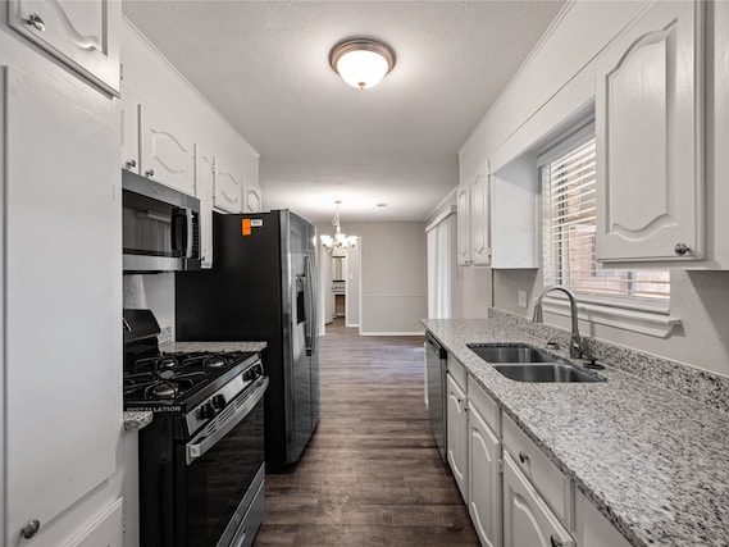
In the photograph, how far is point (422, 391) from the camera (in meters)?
4.08

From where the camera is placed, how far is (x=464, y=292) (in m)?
4.75

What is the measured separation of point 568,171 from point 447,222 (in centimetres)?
343

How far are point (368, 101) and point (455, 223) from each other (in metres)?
3.24

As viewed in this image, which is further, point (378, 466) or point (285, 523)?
point (378, 466)

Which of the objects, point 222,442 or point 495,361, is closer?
point 222,442

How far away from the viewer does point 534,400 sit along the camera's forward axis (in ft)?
3.99

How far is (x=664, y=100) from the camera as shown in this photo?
0.96 metres

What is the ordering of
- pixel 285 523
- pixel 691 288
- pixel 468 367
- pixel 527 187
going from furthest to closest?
pixel 527 187 > pixel 285 523 > pixel 468 367 > pixel 691 288

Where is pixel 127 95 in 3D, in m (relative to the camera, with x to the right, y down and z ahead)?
(-1.05, -0.79, 1.61)

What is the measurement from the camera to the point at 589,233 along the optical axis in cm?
195

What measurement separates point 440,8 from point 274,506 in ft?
8.84

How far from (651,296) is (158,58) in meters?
2.57

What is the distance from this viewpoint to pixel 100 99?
97 cm

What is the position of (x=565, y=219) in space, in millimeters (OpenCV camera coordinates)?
(1209, -323, 2202)

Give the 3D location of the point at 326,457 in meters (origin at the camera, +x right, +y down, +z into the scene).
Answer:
(-0.28, 1.35, 2.66)

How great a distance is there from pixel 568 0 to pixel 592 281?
1292 millimetres

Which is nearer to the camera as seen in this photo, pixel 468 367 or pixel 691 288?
pixel 691 288

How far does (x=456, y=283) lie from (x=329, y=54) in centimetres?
399

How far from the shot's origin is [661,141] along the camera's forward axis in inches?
37.9

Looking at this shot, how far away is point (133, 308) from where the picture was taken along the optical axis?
2063mm

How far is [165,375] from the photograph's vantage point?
1.55m

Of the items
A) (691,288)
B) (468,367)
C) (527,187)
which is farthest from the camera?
(527,187)
